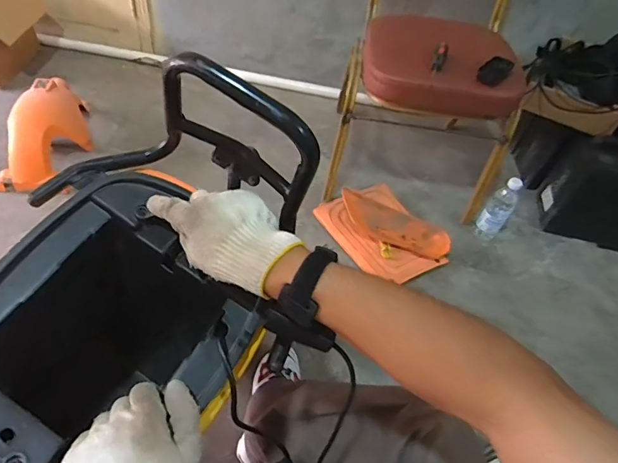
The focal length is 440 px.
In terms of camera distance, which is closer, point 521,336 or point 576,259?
point 521,336

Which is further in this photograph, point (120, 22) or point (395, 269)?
point (120, 22)

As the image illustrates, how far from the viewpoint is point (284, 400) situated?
0.81m

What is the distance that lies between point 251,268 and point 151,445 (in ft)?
0.55

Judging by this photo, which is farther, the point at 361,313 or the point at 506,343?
the point at 361,313

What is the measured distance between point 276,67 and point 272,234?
1570mm

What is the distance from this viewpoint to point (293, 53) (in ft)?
5.74

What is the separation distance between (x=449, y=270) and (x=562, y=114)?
577 mm

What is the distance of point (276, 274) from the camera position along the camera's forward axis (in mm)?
383

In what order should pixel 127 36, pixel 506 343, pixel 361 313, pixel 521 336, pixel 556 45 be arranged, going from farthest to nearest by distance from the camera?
pixel 127 36
pixel 556 45
pixel 521 336
pixel 361 313
pixel 506 343

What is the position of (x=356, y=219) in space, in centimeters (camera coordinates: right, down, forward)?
(13.3, -3.5, 127.5)

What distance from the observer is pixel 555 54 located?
1.54m

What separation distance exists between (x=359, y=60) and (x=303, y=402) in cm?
91.0

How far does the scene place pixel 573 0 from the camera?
148.4 cm

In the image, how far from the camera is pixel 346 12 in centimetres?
156.2

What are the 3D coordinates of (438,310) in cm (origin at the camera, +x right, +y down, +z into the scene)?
(9.8, 6.0, 34.8)

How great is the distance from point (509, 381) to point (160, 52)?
6.017 ft

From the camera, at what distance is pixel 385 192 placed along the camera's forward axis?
146.0 cm

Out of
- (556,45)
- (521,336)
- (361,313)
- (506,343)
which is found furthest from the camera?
(556,45)

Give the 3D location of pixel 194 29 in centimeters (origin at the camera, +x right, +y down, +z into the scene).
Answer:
(-44.6, -78.3, 167.3)

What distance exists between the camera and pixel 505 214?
4.416ft

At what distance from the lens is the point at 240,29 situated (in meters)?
1.68

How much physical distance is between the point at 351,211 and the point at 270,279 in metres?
0.91
